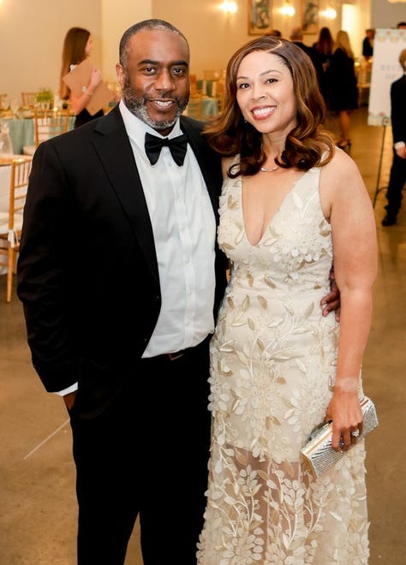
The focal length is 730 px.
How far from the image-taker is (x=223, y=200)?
1.93 meters

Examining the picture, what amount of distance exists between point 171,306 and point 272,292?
263 millimetres

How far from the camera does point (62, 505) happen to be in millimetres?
2746

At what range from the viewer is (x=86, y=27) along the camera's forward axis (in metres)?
11.8

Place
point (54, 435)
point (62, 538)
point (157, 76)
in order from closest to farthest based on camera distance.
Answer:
point (157, 76)
point (62, 538)
point (54, 435)

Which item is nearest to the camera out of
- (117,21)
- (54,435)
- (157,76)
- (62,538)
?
(157,76)

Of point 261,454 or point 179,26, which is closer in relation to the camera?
point 261,454

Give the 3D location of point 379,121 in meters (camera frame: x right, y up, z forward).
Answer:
(1.84, 1.68, 7.57)

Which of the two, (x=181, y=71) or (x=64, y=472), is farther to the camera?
(x=64, y=472)

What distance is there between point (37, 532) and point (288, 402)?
1212 millimetres

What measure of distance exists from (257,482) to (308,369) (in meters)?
0.37

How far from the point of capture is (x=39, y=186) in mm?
1726

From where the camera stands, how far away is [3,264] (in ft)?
17.6

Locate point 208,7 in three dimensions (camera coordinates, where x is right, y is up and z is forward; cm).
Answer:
(12, 575, 1520)

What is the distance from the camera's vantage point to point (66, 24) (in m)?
11.5

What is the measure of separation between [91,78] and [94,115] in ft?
0.98

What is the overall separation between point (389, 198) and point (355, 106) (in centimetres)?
443

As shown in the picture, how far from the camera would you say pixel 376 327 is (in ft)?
14.8

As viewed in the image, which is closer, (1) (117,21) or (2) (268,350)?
(2) (268,350)

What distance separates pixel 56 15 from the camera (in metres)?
11.3

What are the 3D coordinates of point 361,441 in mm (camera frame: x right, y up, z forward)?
(420, -423, 1935)

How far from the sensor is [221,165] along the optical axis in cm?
201

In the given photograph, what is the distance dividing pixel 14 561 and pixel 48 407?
115 cm
